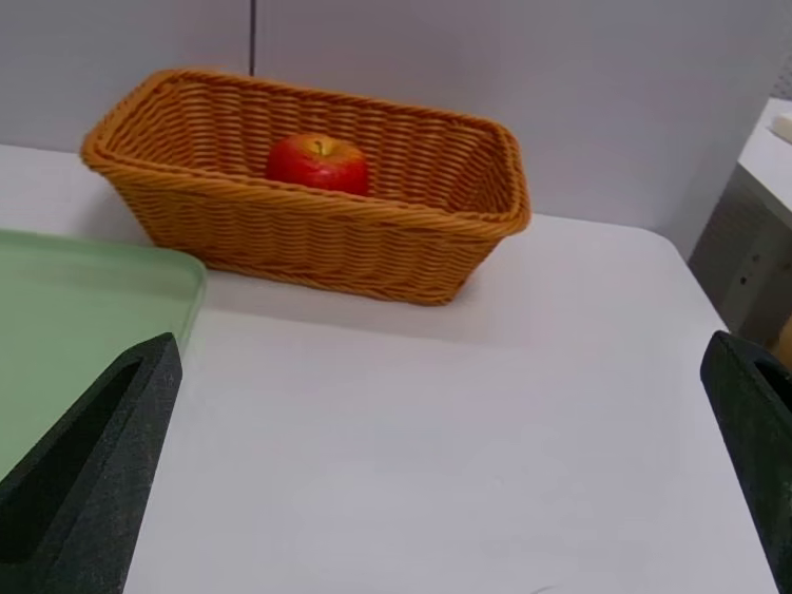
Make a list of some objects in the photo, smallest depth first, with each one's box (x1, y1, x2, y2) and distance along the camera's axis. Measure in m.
red apple: [266, 133, 368, 196]; 0.474 m
brown wicker basket: [82, 70, 529, 305]; 0.556 m

